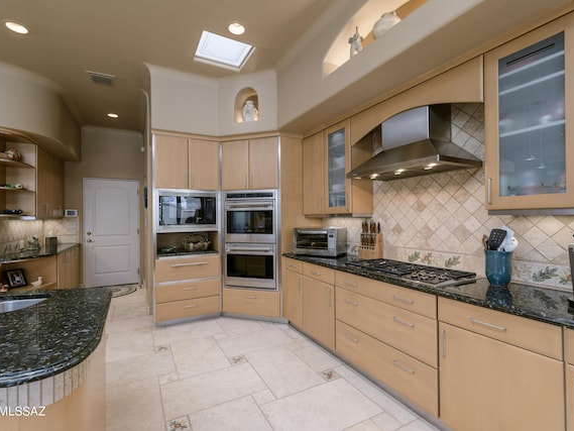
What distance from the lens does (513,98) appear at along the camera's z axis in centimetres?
166

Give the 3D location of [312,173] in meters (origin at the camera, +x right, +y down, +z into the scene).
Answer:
(0.30, -0.52, 3.48)

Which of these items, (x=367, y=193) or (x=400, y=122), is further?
(x=367, y=193)

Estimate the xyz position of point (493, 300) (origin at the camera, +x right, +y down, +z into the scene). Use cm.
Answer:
(107, 44, 150)

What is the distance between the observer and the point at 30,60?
9.98 feet

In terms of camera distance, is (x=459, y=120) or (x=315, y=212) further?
(x=315, y=212)

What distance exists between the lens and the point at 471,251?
2159mm

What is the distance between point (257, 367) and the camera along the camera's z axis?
245cm

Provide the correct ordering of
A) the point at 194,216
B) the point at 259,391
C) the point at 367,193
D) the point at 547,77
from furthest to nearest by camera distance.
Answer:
1. the point at 194,216
2. the point at 367,193
3. the point at 259,391
4. the point at 547,77

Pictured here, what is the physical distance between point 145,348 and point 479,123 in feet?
11.5

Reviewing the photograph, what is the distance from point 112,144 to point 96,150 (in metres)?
0.30

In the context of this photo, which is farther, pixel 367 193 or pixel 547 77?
pixel 367 193

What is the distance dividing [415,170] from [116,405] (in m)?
2.78

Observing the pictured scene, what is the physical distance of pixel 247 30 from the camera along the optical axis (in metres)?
2.61

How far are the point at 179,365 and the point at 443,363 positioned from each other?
2070 mm

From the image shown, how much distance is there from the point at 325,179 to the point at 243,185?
1.04 m

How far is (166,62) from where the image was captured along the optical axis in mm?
3113

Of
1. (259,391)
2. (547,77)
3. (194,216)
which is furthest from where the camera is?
(194,216)

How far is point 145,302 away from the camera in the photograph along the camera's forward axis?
14.1 feet

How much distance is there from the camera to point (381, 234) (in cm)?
289

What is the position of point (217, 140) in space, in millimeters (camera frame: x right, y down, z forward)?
(-897, -957, 3626)

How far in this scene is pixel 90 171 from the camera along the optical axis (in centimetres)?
526

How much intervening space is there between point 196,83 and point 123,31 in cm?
97
